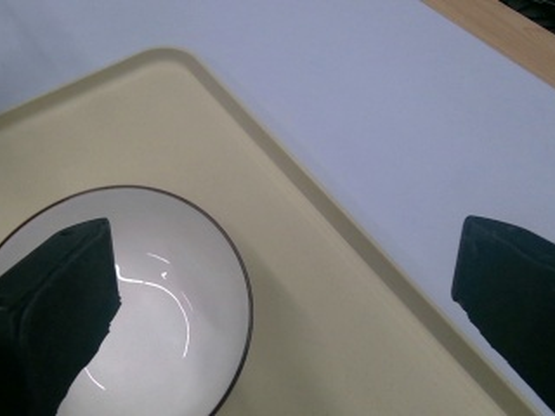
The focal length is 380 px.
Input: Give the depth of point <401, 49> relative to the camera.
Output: Its depth is about 335 mm.
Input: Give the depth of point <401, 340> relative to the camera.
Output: Its depth is about 213 mm.
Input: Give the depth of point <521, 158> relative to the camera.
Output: Its depth is about 286 mm.
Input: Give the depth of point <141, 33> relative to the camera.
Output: Its depth is about 320 mm.
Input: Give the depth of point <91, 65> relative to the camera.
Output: Its depth is about 297 mm.
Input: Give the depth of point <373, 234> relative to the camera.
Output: Its depth is about 246 mm.
